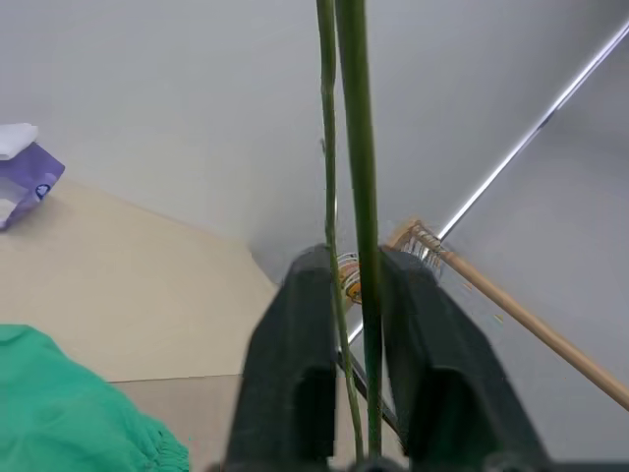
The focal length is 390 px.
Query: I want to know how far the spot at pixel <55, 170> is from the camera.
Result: About 491 millimeters.
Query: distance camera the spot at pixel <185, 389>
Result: About 398 millimeters.
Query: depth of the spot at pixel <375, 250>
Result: About 89 millimeters.
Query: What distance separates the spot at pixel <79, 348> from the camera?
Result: About 349 millimeters.
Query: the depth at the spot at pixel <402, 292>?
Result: About 76 millimeters.
